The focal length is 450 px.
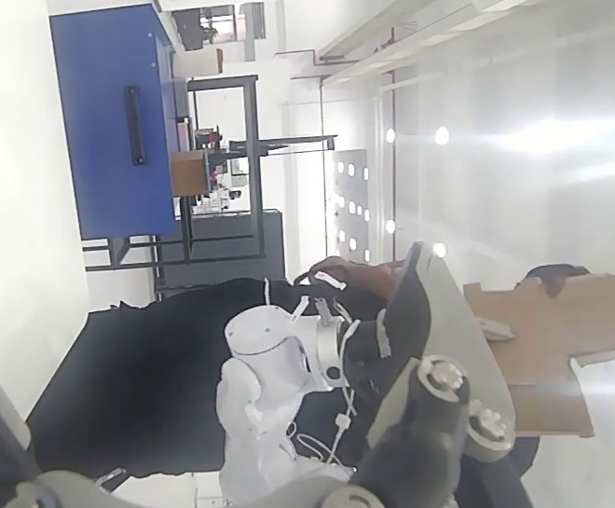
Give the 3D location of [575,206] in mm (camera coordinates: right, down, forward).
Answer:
(2687, -495, 5217)

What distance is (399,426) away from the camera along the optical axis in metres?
0.083

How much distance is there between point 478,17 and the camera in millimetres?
5876

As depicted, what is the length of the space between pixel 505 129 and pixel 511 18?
1.356 meters

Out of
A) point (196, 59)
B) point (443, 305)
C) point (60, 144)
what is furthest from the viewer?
point (196, 59)

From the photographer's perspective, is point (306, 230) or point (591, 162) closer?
point (591, 162)

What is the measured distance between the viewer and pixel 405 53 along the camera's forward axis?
668.7cm

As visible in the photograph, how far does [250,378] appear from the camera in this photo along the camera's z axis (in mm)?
514

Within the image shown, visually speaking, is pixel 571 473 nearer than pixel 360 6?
Yes

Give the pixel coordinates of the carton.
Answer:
[571, 342]

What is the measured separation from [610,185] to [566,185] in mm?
420

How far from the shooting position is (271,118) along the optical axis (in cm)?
711.0

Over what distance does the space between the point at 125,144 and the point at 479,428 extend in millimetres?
761

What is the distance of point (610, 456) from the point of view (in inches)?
192.64

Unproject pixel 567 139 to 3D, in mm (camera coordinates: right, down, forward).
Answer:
(2669, -1204, 5269)

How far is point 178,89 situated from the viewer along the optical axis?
4.146ft

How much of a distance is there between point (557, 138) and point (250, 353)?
18.711 ft

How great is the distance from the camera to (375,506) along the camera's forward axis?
0.067 meters
